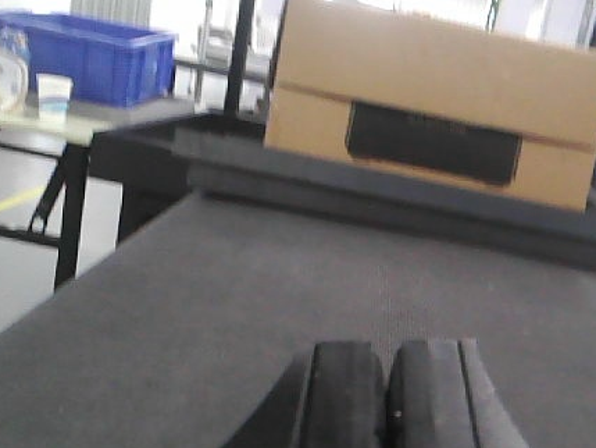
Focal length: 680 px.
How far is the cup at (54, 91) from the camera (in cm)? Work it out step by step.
Real size ~ 8.8 cm
Opposite edges: (54, 75), (54, 121)
Size in pixels = 121 - 75 = 46 px
Depth = focal length * real size / size in pixels = 680 * 8.8 / 46 = 130.1 cm
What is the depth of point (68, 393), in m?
0.433
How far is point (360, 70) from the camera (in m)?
0.920
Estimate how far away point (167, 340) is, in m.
0.523
